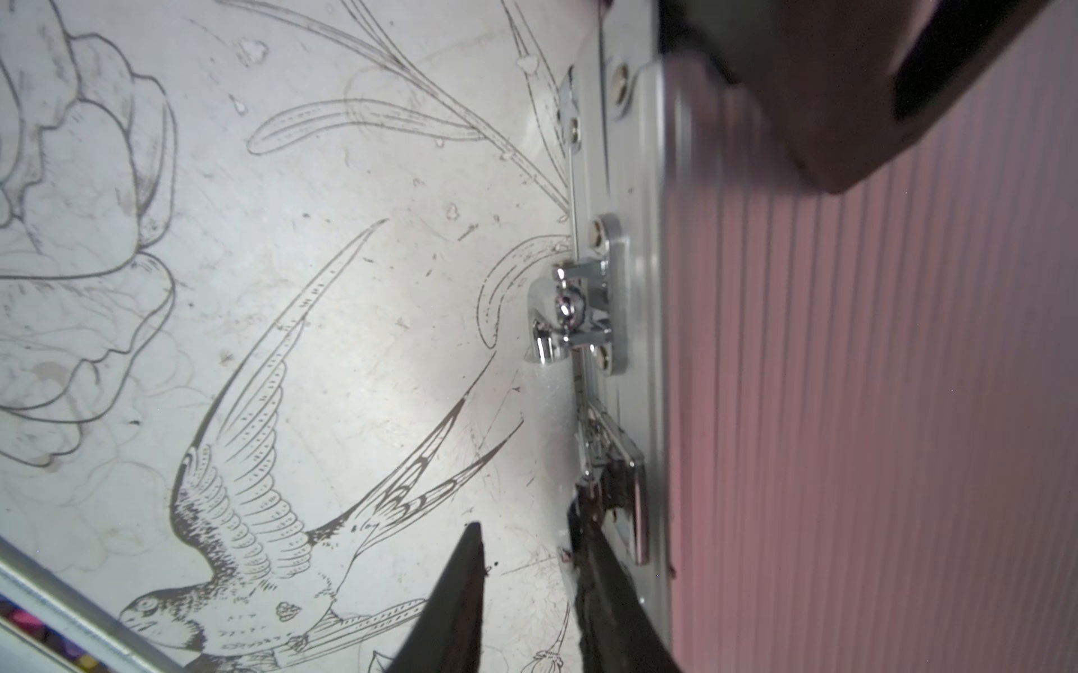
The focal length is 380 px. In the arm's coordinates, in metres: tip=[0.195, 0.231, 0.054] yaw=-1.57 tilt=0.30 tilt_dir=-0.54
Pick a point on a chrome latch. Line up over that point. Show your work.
Chrome latch: at (627, 494)
Spot straight below the gripper: (511, 446)
Gap right in the picture ≈ 0.025 m
Gap up in the picture ≈ 0.011 m (measured in the arm's xy plane; from this camera angle, the point appears below the landing spot)
Picture right, in the arm's axes = (cos(yaw), sin(yaw)) = (cos(-1.57), sin(-1.57)) = (0.001, -1.000)
Picture up, in the arm's axes = (-sin(yaw), cos(yaw)) = (1.000, 0.001)
Move = gap right * picture right + gap up * picture up = 0.025 * (0.001, -1.000) + 0.011 * (1.000, 0.001) = (0.011, -0.025) m
Goal = tip + move = (0.195, 0.231) + (0.011, -0.025) = (0.206, 0.206) m
Distance to move = sqrt(0.011^2 + (-0.025)^2) = 0.027 m
Already lined up (within 0.02 m)? 0.027 >= 0.02, so no
